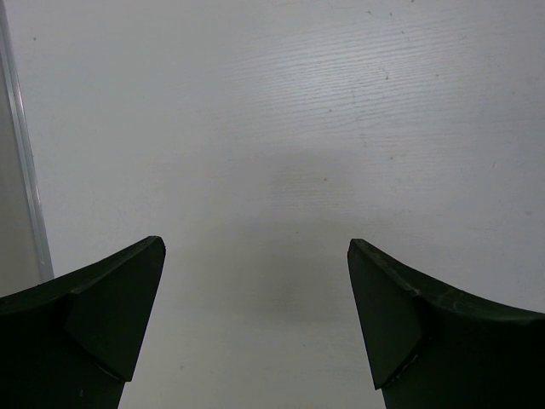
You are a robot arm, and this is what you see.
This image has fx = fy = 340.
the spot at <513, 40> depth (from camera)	28.2 centimetres
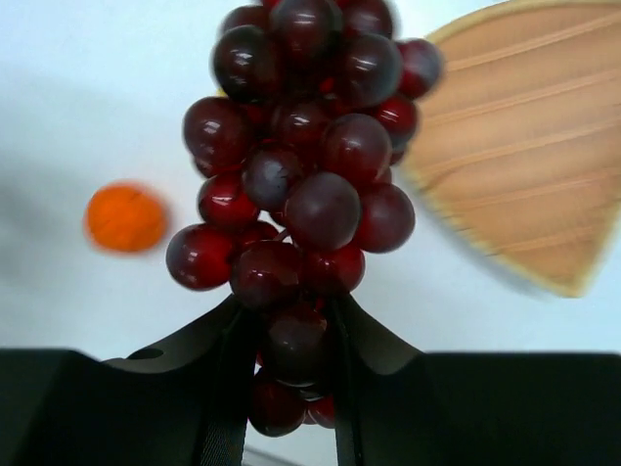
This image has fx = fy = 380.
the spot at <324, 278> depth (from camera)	11.2 centimetres
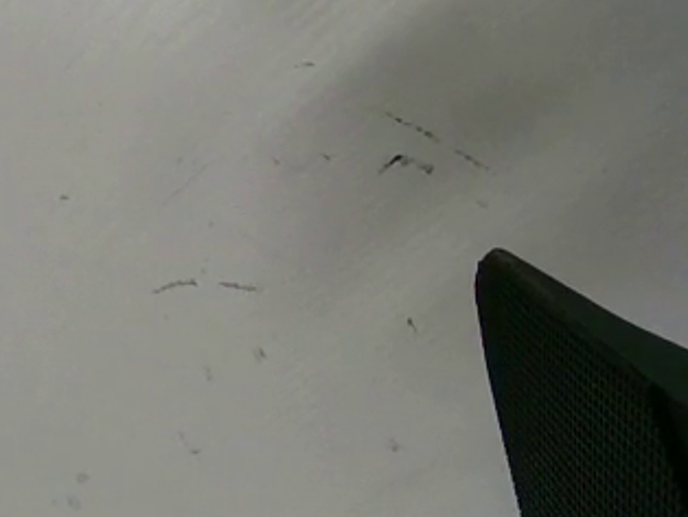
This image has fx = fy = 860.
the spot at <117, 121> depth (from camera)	24.8 centimetres
